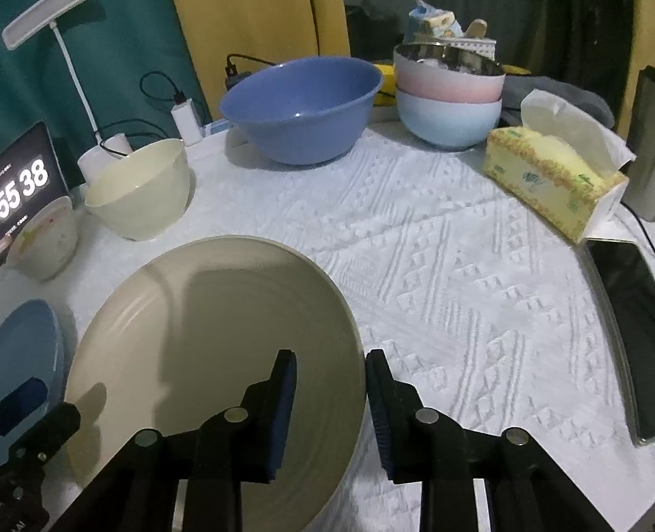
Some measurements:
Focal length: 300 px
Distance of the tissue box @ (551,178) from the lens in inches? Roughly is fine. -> 7 in
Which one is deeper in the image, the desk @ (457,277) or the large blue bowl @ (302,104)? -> The large blue bowl
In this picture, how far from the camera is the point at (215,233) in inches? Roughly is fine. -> 10 in
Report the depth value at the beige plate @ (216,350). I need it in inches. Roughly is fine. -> 6 in
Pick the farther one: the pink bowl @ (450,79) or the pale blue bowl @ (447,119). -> The pale blue bowl
